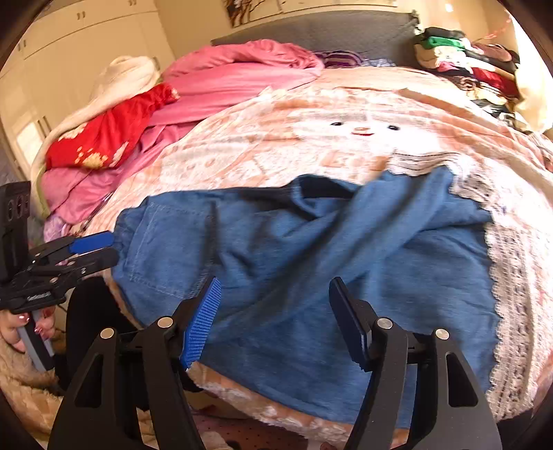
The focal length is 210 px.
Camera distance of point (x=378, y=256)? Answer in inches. 5.7 in.
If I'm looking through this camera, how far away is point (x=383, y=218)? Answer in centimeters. 16.1 cm.
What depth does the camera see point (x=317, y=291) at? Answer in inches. 5.8 in.
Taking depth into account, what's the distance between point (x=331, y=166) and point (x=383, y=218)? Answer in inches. 5.5 in.
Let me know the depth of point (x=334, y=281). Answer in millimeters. 106 mm.
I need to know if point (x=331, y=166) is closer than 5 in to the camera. Nope.
